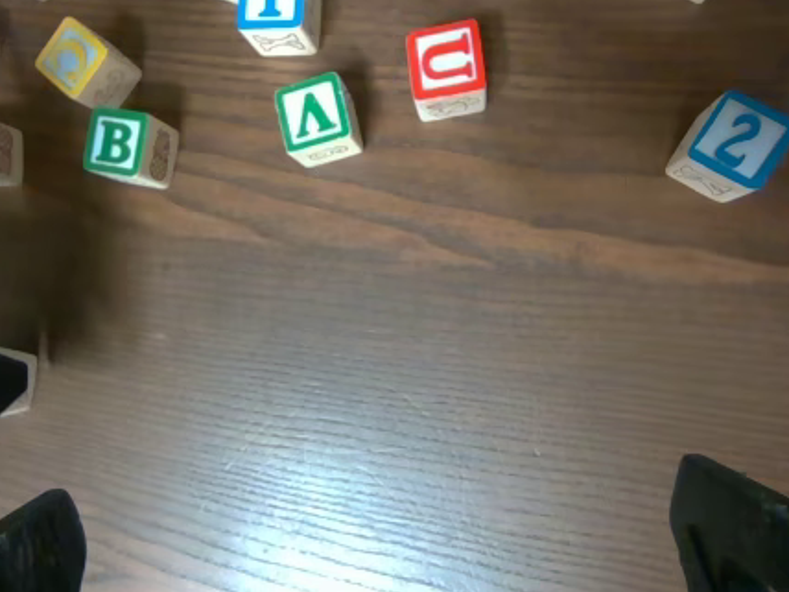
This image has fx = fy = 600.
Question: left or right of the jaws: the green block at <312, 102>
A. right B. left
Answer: B

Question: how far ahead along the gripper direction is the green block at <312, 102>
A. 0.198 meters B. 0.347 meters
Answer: A

